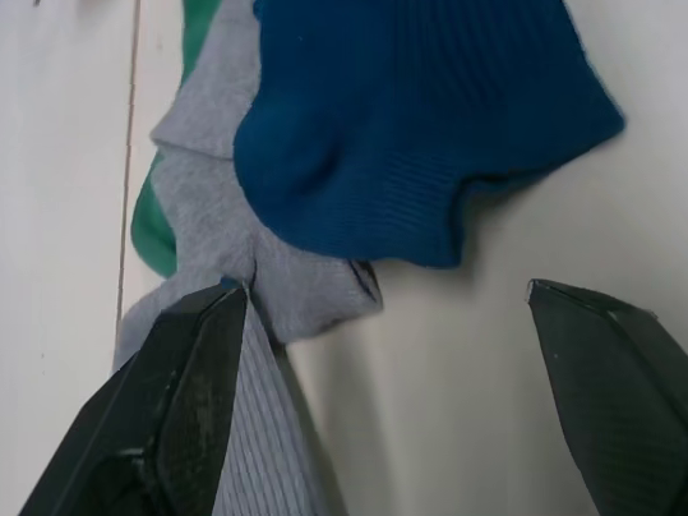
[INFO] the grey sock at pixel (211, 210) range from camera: 17.2 centimetres
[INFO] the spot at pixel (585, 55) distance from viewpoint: 11.0 centimetres
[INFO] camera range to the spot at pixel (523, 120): 11.5 centimetres
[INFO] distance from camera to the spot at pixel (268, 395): 14.0 centimetres
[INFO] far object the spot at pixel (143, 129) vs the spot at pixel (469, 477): the spot at pixel (143, 129)
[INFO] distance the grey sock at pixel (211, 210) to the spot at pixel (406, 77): 8.4 centimetres
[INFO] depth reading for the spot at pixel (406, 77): 12.2 centimetres
